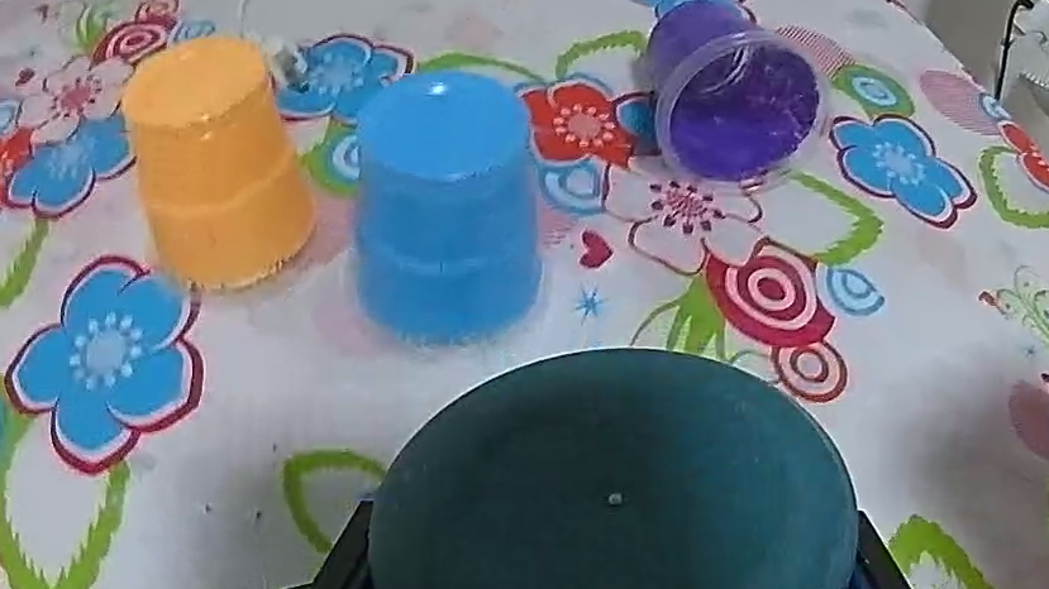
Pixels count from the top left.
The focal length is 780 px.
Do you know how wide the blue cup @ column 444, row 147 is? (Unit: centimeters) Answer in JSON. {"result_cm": 5.7}
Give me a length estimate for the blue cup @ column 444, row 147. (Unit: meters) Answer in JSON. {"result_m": 0.089}
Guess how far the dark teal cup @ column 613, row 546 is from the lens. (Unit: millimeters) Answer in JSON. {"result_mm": 87}
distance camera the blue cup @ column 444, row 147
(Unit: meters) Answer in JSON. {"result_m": 0.218}
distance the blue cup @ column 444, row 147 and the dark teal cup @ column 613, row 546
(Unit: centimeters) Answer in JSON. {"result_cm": 15.8}
